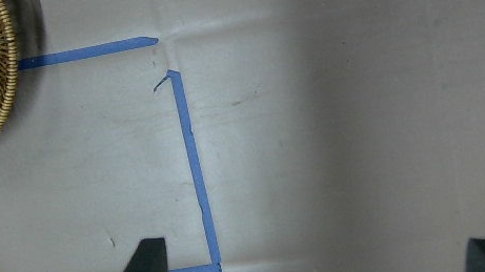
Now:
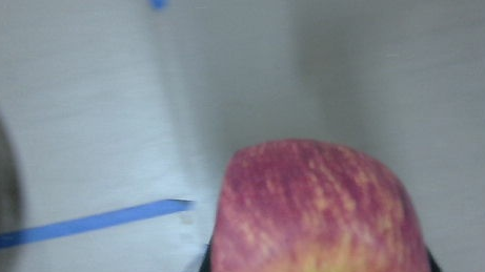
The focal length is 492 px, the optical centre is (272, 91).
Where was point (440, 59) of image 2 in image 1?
out of view
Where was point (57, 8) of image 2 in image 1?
out of view
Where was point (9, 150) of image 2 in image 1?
out of view
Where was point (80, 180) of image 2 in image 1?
[83, 20]
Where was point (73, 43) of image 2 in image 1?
out of view
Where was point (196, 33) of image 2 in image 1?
out of view
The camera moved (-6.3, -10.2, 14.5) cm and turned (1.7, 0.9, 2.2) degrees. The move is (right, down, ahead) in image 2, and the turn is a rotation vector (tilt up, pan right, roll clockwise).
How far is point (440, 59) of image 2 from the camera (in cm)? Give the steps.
Match in image 1: out of view, so can't triangulate
Estimated depth ≈ 29.1 cm
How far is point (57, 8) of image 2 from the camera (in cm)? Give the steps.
Match in image 1: out of view, so can't triangulate
Estimated depth ≈ 29.3 cm
